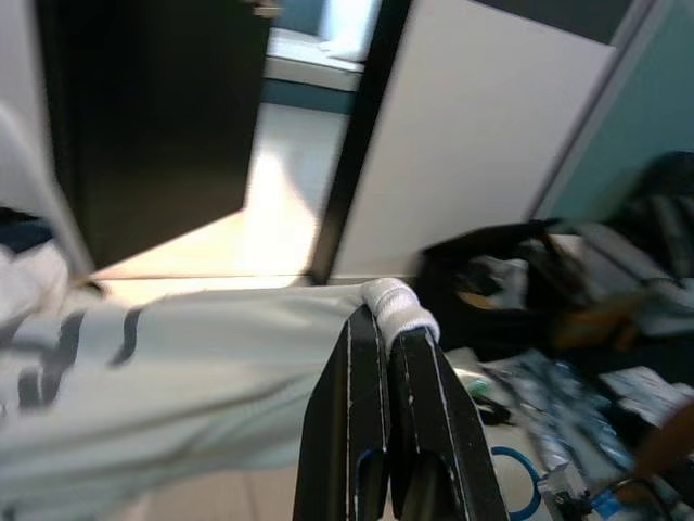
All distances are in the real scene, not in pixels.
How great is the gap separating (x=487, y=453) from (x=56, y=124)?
113.7 cm

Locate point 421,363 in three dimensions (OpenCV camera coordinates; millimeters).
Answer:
(12, 20, 81)

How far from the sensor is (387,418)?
0.071 metres

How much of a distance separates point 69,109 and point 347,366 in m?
1.109

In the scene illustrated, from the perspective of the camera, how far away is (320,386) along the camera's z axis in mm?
80

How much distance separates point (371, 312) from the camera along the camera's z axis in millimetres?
103

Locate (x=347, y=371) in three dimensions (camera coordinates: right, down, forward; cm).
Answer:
(-0.1, 2.1, 8.0)

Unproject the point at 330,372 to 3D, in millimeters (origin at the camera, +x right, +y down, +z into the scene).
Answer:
(-5, 22, 82)

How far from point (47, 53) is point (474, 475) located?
1131mm

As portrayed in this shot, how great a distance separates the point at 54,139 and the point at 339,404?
1.117 m

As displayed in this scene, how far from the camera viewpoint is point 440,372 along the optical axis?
79mm

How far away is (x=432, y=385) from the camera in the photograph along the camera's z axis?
0.076 meters

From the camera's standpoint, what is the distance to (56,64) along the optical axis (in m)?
0.899

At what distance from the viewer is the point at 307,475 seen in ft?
0.216

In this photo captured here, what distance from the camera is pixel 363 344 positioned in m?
0.087

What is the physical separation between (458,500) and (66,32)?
1.149 meters

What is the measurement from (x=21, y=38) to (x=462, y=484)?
1135 mm

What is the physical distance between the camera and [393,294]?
0.336 feet
